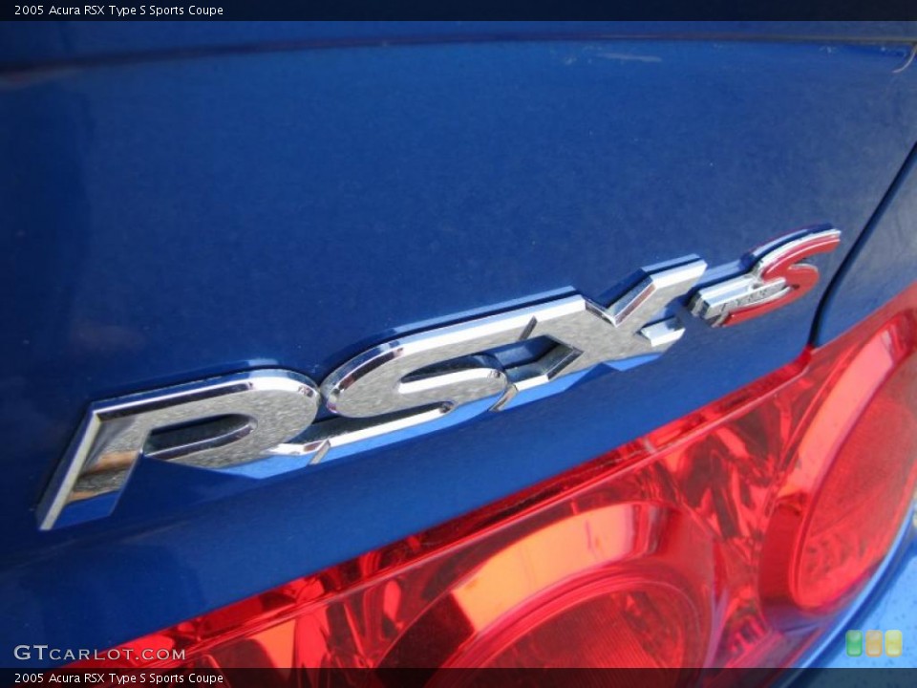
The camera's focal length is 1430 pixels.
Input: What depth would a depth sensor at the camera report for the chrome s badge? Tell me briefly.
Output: The distance from the camera to the chrome s badge is 30.1 centimeters.
